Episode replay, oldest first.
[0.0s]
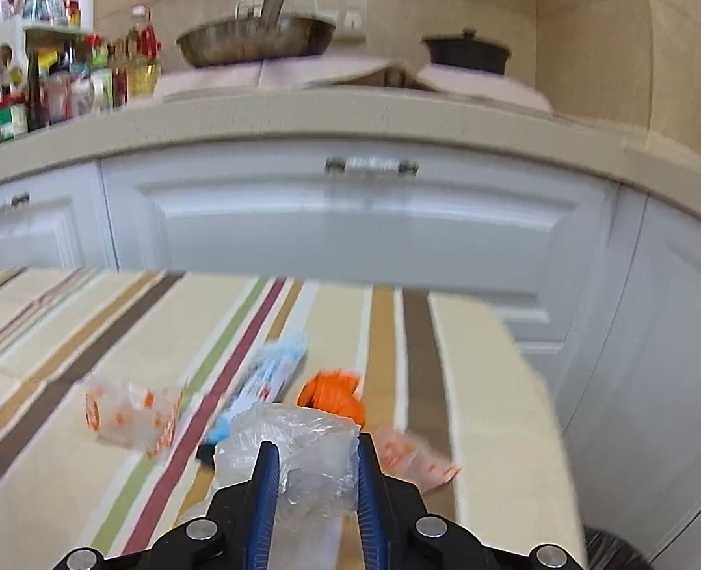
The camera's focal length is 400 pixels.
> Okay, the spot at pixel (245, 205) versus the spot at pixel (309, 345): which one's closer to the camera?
the spot at pixel (309, 345)
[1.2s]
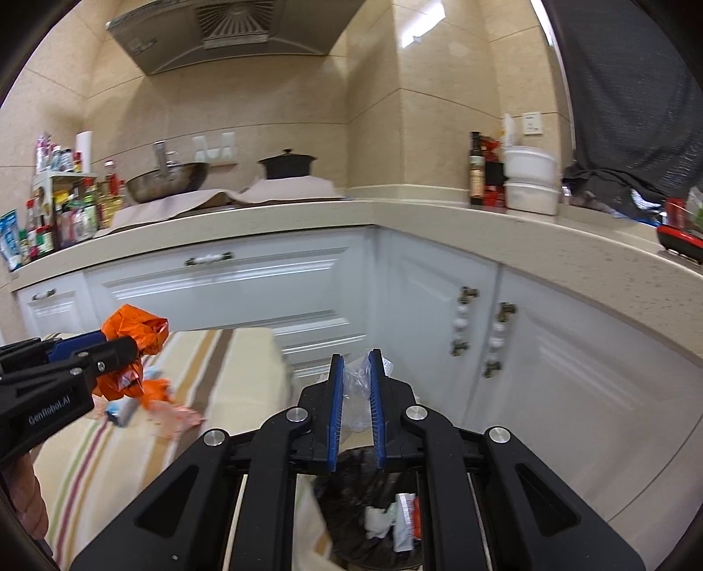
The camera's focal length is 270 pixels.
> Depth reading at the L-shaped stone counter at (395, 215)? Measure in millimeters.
540 mm
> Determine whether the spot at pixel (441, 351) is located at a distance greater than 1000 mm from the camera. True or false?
false
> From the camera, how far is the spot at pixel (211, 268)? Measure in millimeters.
569 mm
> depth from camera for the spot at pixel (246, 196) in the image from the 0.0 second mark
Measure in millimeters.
534 mm
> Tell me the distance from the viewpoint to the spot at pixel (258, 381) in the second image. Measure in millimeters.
344 mm
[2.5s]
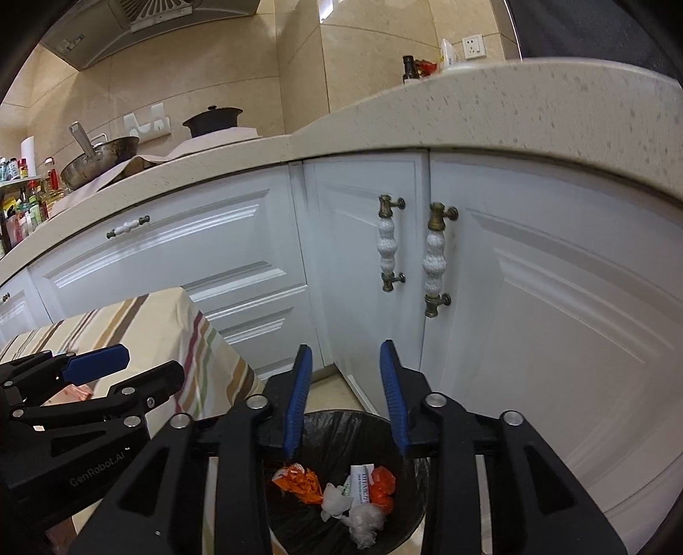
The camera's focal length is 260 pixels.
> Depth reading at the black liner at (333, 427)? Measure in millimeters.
398 mm
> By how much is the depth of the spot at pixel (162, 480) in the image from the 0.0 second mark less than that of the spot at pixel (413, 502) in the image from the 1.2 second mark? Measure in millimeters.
211 mm
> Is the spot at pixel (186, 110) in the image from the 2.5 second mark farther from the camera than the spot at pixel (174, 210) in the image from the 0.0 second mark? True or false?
true
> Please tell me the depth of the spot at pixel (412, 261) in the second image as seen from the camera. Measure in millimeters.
554 mm
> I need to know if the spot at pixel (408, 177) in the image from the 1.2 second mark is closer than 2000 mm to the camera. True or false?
true
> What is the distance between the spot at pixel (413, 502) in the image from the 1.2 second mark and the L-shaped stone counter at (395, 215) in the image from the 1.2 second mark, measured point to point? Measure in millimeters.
584 mm
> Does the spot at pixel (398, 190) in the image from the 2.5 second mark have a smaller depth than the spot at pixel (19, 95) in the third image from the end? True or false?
true
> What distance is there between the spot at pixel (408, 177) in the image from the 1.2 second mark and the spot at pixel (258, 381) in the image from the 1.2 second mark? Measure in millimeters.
672 mm
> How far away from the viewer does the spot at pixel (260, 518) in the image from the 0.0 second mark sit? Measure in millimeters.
75 mm
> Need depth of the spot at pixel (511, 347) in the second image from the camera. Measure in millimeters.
328 mm
